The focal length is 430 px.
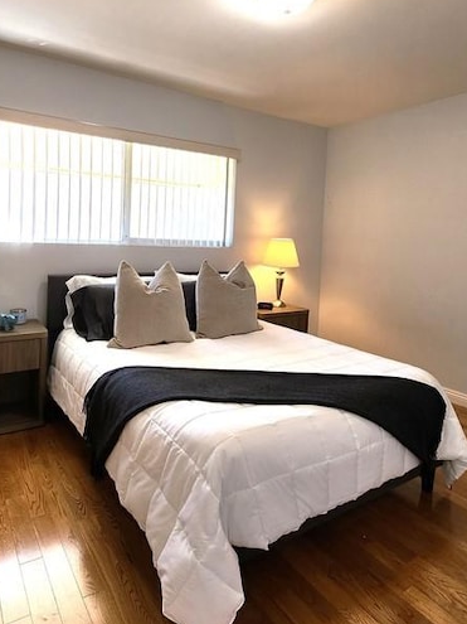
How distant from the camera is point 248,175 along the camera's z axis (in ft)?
12.7

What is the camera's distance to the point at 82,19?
2219mm

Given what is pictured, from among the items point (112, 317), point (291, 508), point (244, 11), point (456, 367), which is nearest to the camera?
point (291, 508)

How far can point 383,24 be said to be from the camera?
2.19m

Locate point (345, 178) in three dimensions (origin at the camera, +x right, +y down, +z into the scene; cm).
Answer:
(113, -137, 422)

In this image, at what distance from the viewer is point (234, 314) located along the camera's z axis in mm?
2892

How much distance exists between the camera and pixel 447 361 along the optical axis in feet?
11.7

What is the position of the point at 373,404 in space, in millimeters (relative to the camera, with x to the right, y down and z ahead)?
(595, 377, 1876)

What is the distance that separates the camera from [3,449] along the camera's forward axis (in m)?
2.52

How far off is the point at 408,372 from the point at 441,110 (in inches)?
94.8

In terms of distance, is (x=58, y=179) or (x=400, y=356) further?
(x=400, y=356)

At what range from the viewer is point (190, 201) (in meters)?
3.61

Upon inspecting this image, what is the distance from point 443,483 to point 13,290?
2904 millimetres

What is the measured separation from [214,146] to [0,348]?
2.29 meters

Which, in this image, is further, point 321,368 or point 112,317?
point 112,317

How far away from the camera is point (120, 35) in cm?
240

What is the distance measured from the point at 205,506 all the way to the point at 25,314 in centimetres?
214

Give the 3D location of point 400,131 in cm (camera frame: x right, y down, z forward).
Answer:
(149, -162, 367)

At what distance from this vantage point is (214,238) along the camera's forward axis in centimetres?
382

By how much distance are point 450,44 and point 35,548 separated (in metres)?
3.33

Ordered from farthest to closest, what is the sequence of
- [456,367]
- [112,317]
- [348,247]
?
1. [348,247]
2. [456,367]
3. [112,317]

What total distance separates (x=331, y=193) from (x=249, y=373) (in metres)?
2.92

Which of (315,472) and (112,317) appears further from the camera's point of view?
(112,317)
